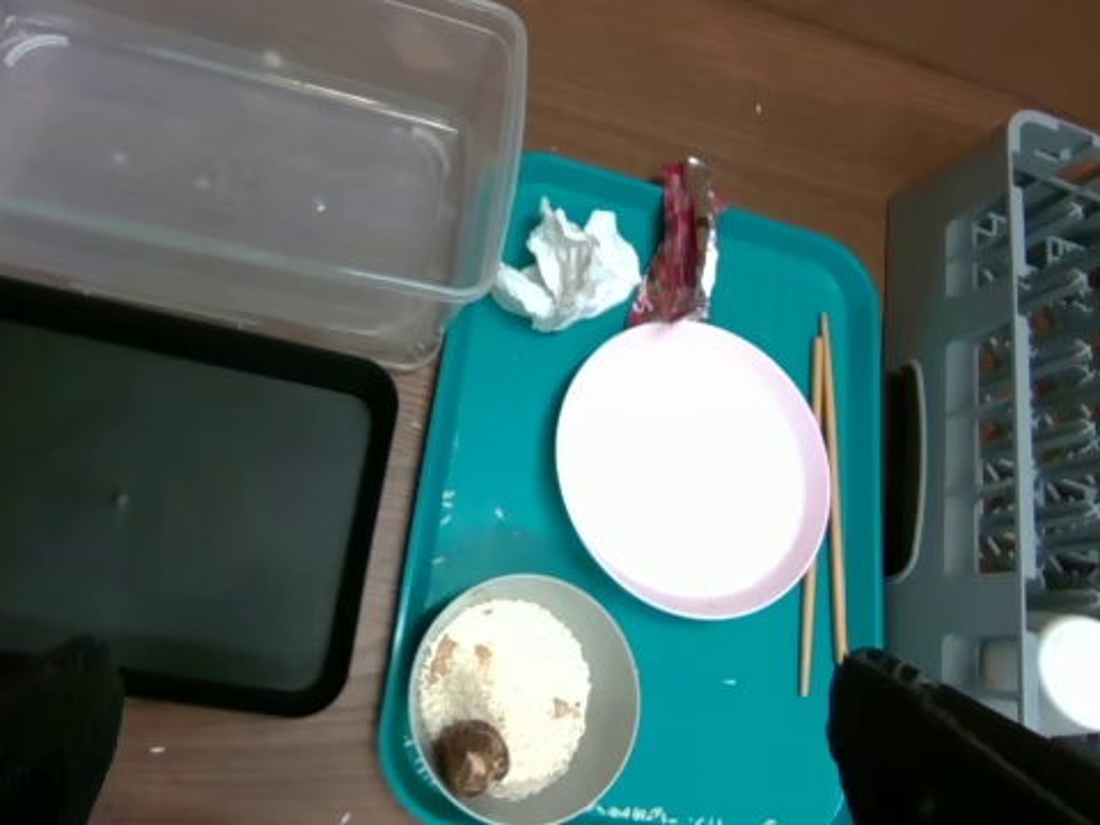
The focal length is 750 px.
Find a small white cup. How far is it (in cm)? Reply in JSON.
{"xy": [1089, 665], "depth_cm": 38.4}
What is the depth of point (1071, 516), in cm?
51.0
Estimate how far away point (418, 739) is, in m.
0.370
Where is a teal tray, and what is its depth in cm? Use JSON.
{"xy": [729, 764], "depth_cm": 43.0}
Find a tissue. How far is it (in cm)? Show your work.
Pixel: (580, 278)
Edge pixels: (527, 241), (622, 301)
Apparent size = √((622 − 527)² + (301 − 241)²) = 112 px
Physical size ≈ 7.2 cm
Depth = focal length × physical size / apparent size = 750 × 7.2 / 112 = 48.2 cm
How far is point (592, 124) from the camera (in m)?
0.535
